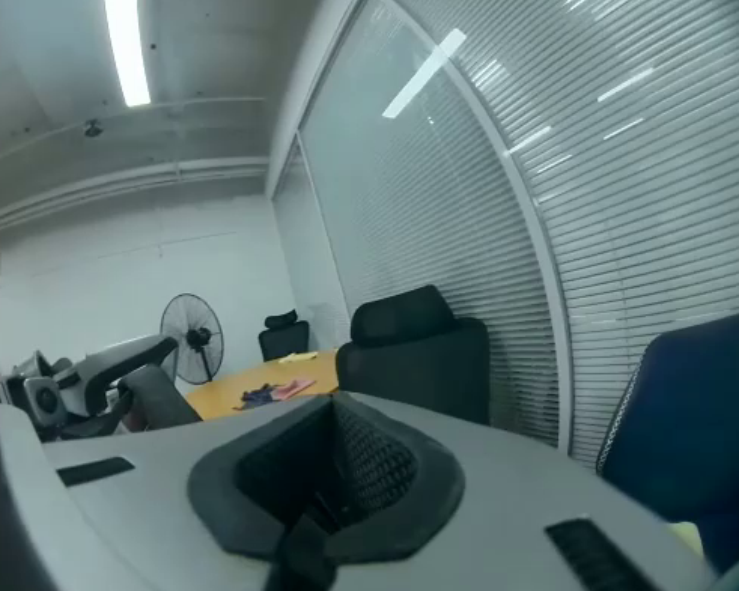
**From this vantage point, how far off is the spot at pixel (349,71)? Answer in a sentence.**
The picture puts the spot at pixel (349,71) at a depth of 33.2 inches.

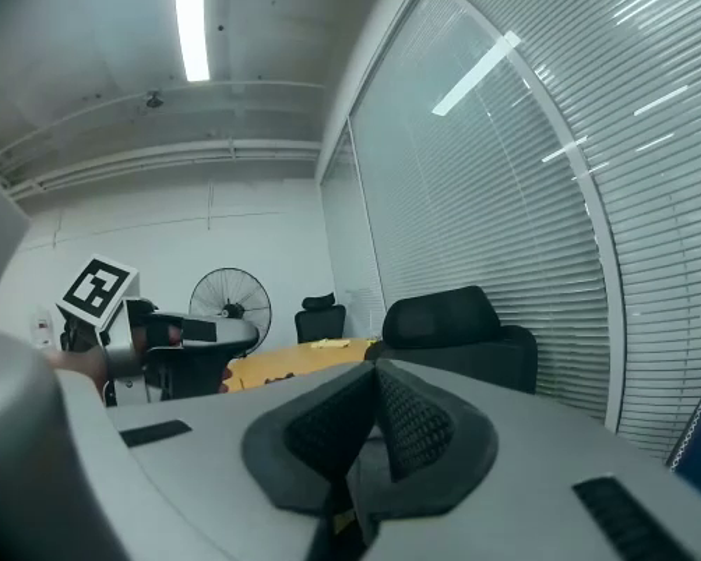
**From this vantage point, how far off is the spot at pixel (198,249)? Answer in a sentence.**
The picture puts the spot at pixel (198,249) at a depth of 83.2 inches.

